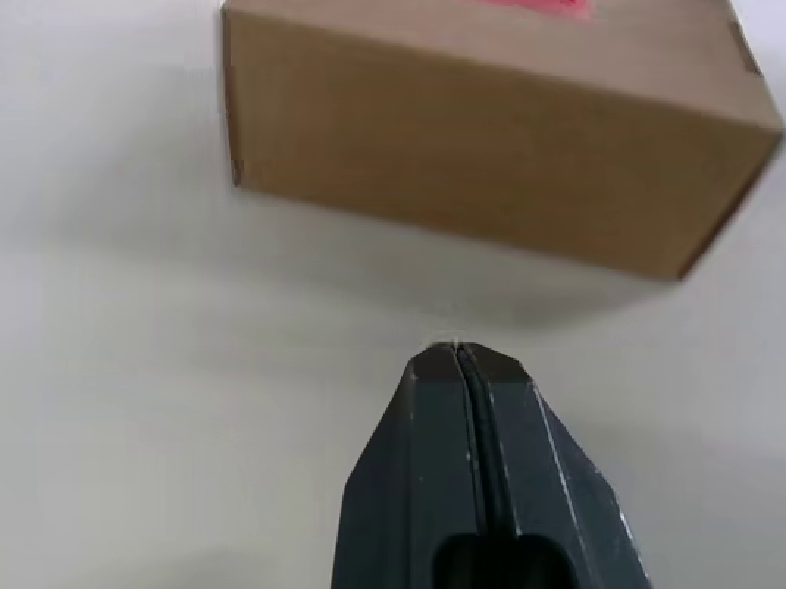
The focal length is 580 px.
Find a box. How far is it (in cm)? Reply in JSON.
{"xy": [597, 122], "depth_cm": 14.3}
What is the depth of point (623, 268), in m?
0.173
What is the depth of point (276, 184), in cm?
17.5
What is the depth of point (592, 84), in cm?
13.9
